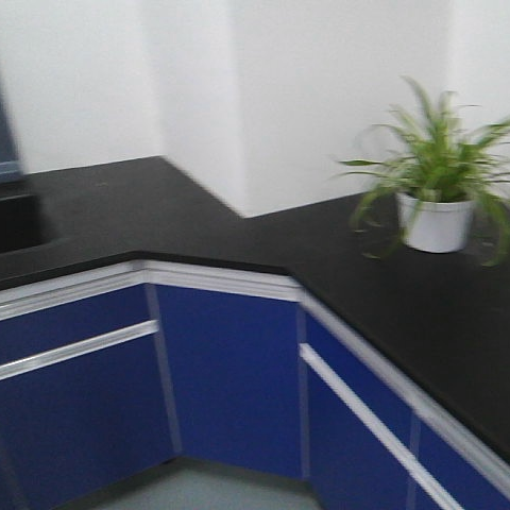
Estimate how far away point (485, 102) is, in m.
1.523
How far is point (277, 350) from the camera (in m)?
1.292
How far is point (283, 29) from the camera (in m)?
1.242
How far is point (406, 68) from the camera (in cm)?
146.7
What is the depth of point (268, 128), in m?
1.304
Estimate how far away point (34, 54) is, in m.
1.584
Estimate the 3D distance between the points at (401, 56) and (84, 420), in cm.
128.2
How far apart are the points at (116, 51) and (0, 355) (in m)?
1.055
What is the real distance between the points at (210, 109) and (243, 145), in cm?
23.3
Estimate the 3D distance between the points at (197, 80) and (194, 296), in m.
0.663
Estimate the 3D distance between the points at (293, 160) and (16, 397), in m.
0.873
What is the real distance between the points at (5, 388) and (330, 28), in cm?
114.1
